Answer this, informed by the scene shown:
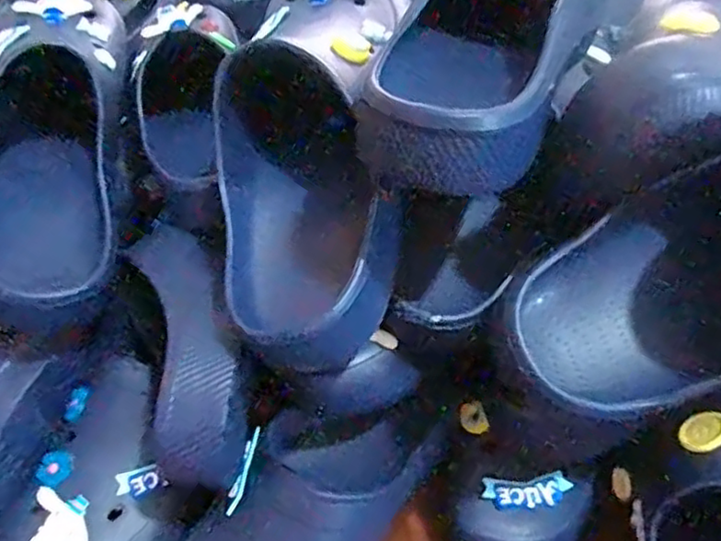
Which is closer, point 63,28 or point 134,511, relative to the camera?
point 134,511

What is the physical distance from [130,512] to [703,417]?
0.378 m

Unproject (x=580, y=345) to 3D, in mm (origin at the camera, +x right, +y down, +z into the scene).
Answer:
(119, 41, 357)

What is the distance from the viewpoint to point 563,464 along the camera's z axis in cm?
46.5

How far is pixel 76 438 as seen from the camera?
1.530ft

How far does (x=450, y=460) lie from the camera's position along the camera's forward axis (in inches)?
18.84

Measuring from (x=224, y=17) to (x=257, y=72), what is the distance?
25.8cm

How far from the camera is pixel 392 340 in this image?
1.359 feet

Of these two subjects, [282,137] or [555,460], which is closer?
[282,137]

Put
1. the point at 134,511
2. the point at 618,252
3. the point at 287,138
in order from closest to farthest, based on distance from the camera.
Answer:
the point at 618,252 < the point at 287,138 < the point at 134,511

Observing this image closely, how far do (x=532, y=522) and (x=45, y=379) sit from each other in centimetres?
36.3

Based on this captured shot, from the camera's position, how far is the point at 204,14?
59.4 cm

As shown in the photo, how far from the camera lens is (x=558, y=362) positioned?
0.352 metres

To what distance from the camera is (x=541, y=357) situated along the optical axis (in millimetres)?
350

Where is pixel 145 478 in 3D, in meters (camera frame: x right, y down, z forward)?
(-0.152, 0.147, 0.457)

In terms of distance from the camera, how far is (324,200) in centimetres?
41.9

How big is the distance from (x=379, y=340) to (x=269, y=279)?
0.276ft

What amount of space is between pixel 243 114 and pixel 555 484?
32.4 centimetres

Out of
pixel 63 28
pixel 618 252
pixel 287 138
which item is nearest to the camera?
pixel 618 252

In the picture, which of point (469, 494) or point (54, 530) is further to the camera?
point (469, 494)

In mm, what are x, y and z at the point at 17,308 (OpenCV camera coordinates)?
(-250, 27, 465)

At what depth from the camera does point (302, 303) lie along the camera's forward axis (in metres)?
0.429
